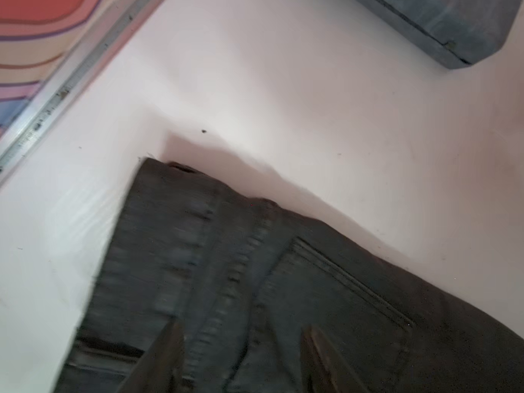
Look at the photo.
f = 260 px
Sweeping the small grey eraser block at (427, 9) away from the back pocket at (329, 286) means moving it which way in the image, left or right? right
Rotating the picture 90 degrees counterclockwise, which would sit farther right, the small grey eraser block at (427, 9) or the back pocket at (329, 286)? the back pocket
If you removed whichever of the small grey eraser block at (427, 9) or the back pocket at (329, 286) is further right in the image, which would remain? the back pocket
